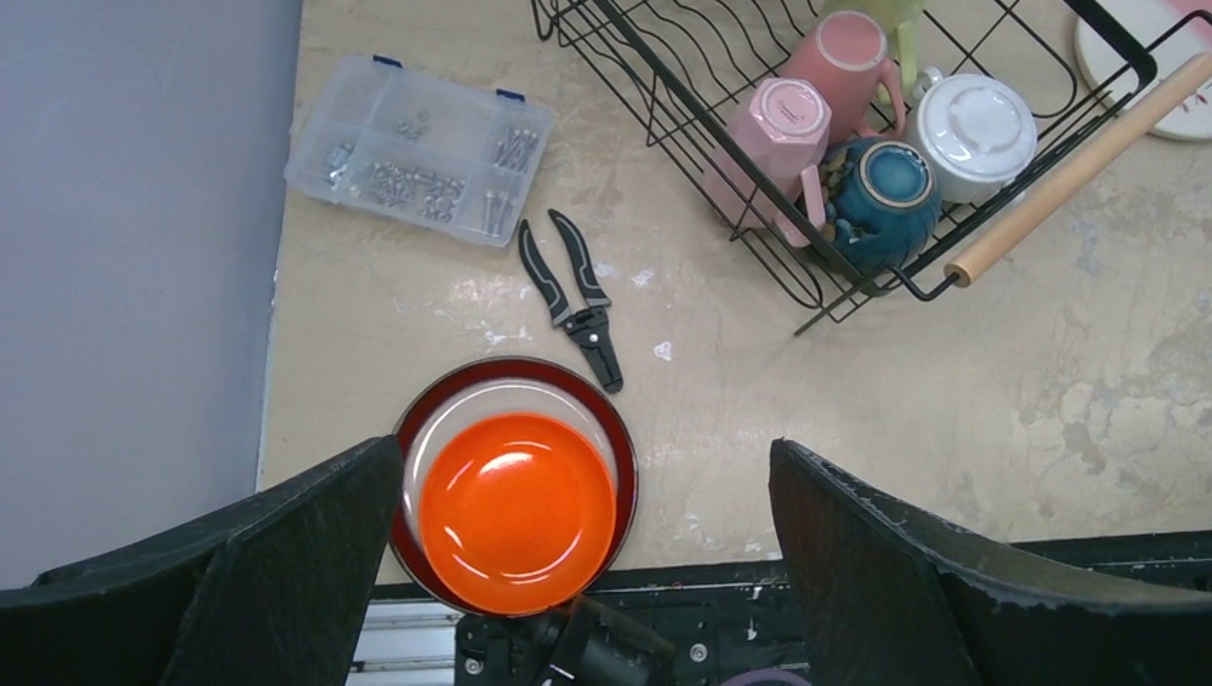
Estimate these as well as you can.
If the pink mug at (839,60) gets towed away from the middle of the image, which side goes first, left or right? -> right
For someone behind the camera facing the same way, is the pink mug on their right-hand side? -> yes
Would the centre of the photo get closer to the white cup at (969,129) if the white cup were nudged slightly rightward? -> no
